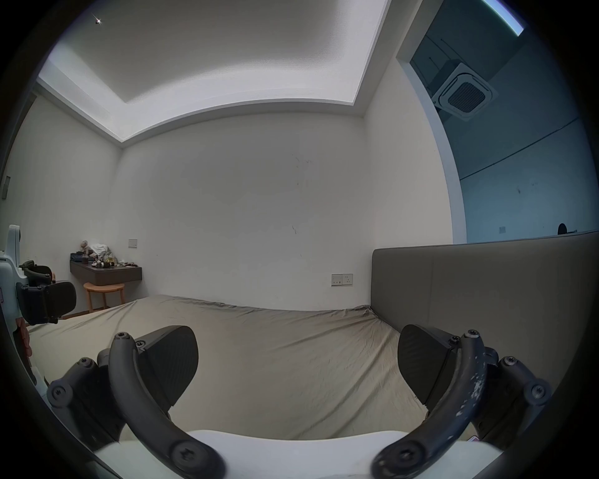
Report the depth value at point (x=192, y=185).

Estimated at 144.8 cm.

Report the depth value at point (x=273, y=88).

Estimated at 138.0 cm.

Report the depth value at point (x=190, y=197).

Estimated at 143.9 cm.

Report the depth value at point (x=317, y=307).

Estimated at 137.6 cm.

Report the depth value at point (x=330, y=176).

Estimated at 145.6 cm.

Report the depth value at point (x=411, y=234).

Estimated at 91.0 cm.

